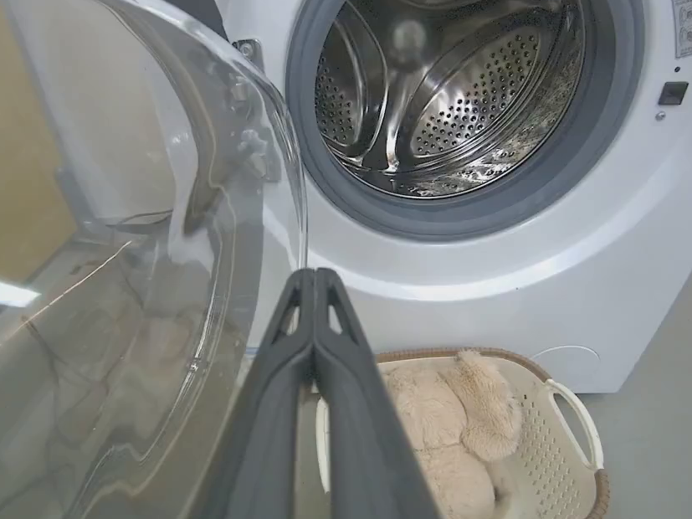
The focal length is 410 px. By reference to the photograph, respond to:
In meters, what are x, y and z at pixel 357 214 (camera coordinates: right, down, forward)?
(0.013, -0.052, 0.485)

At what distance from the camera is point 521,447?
559mm

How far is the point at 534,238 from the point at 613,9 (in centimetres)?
24.1

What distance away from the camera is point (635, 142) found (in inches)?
16.83

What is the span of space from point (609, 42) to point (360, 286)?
357 millimetres

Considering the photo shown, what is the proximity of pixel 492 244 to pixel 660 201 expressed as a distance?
6.95 inches

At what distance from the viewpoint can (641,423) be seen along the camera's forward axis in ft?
2.110

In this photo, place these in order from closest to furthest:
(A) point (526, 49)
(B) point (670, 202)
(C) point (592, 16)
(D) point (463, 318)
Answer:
(C) point (592, 16) → (B) point (670, 202) → (D) point (463, 318) → (A) point (526, 49)

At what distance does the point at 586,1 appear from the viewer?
364 millimetres

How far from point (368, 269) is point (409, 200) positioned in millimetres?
101

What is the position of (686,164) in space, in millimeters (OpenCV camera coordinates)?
(347, -97, 422)

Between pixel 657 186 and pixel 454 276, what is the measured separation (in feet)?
0.773

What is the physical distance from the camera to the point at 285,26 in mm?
365

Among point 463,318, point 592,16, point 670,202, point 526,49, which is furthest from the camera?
point 526,49

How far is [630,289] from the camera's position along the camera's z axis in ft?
1.714

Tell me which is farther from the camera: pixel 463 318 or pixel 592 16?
pixel 463 318

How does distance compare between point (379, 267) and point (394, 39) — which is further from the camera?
point (394, 39)

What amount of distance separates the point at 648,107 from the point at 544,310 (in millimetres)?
260

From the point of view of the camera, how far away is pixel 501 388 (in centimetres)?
48.5

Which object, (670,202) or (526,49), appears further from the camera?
(526,49)

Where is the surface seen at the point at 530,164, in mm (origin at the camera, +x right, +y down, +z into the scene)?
(212, -110, 482)

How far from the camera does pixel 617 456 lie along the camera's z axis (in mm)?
604

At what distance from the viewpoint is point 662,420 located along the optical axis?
0.645 metres
